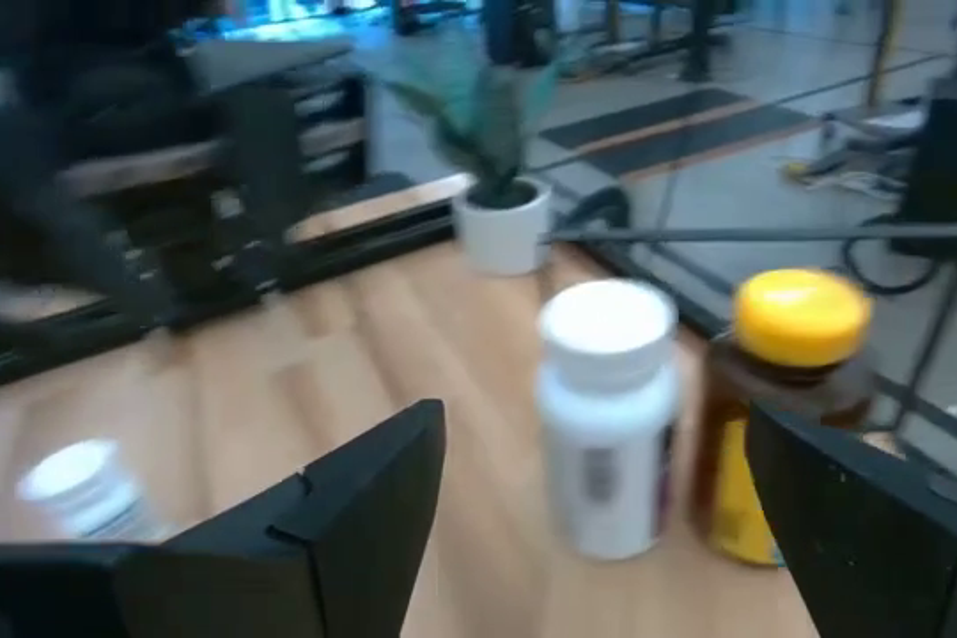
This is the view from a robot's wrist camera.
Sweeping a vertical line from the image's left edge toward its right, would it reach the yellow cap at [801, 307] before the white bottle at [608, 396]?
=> No
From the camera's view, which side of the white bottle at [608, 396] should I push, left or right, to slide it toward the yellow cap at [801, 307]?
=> Left
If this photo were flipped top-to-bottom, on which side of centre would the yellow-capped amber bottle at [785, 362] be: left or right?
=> Right
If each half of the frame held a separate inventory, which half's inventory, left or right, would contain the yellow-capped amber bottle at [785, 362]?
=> Right
